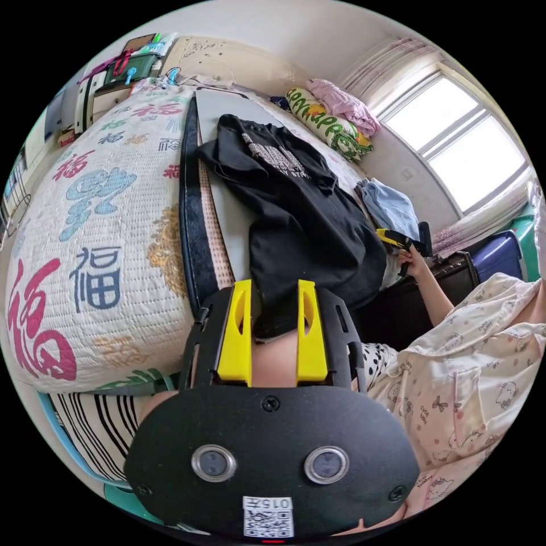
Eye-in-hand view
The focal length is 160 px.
**Could you estimate how far point (386, 397) is from the camera? In millimetres, please. Return JSON.**
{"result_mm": 296}

**Which is further off, point (347, 294) or point (342, 166)? Return JSON.**
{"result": "point (342, 166)"}

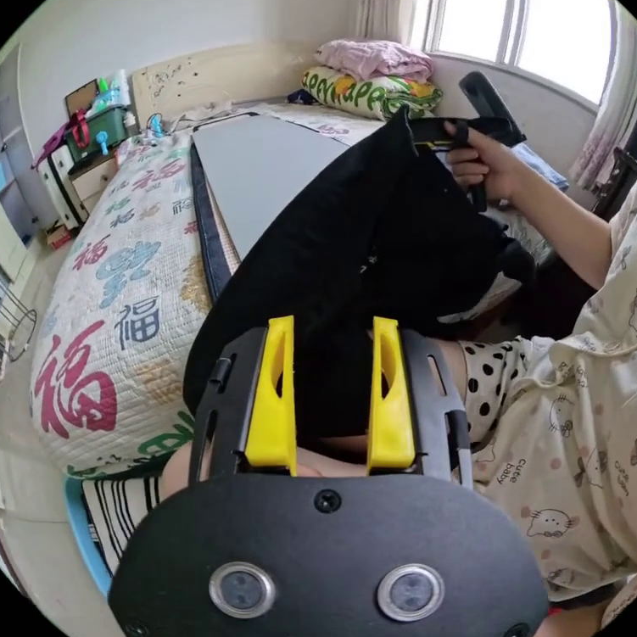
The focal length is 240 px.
**Could you estimate how far point (198, 131) is from the camera? In millimetres, please. Return JSON.**
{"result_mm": 1343}

**Which is further off, point (314, 116) or point (141, 370)? Return JSON.**
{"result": "point (314, 116)"}

